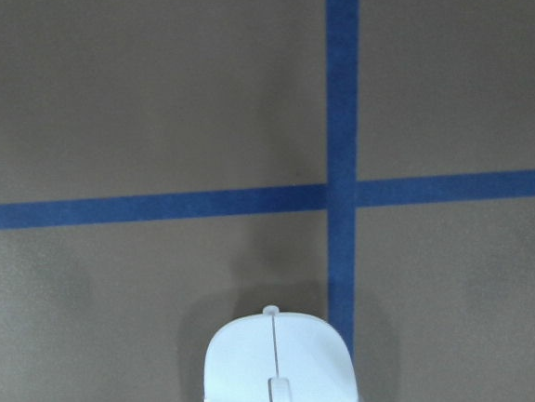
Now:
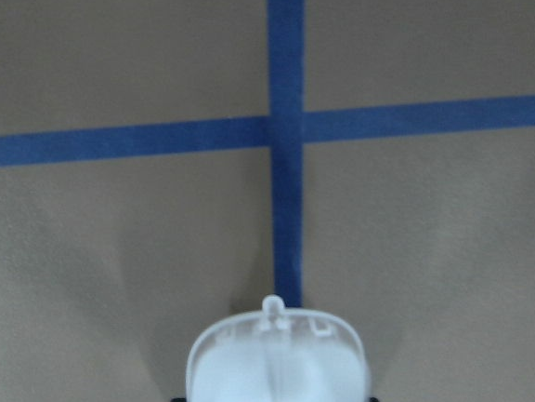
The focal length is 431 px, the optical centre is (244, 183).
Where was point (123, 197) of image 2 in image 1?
[196, 251]
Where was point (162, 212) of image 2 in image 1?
[228, 264]
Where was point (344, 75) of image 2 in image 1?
[389, 150]
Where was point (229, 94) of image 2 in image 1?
[291, 165]
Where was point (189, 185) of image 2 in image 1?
[253, 241]
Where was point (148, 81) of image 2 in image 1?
[223, 154]
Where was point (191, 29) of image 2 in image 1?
[262, 113]
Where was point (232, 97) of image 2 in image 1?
[293, 168]
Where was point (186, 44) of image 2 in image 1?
[257, 125]
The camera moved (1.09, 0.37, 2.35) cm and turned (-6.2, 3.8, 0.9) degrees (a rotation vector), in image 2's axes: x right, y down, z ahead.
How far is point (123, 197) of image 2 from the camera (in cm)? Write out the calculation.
Match in image 1: (196, 251)
Lens distortion: small
With the camera's turn undone = (196, 251) rotated by (6.2, -3.8, -0.9) degrees = (168, 205)
Parallax in x = 168 - 123 = 45 px
Pixels from centre = 168 - 244 = -76 px
Depth = (focal length * move right - pixels from centre * move ahead) / parallax = (431 * 1.09 - (-76) * 2.35) / 45 = (469.79 - (-178.6)) / 45 = 648.39 / 45 = 14.4 cm
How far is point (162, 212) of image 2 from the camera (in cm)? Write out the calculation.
Match in image 1: (228, 264)
Lens distortion: small
With the camera's turn undone = (228, 264) rotated by (6.2, -3.8, -0.9) degrees = (201, 217)
Parallax in x = 201 - 162 = 39 px
Pixels from centre = 201 - 244 = -43 px
Depth = (focal length * move right - pixels from centre * move ahead) / parallax = (431 * 1.09 - (-43) * 2.35) / 39 = (469.79 - (-101.05)) / 39 = 570.84 / 39 = 14.6 cm
